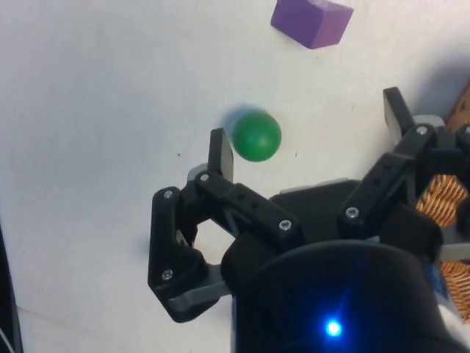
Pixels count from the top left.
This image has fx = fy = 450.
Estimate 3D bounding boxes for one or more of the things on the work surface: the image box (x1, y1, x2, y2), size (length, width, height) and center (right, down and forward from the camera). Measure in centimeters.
- green ball: [232, 111, 281, 162]; [3.9, 3.7, 4.1]; [1.9, -4.1, 39.2] cm

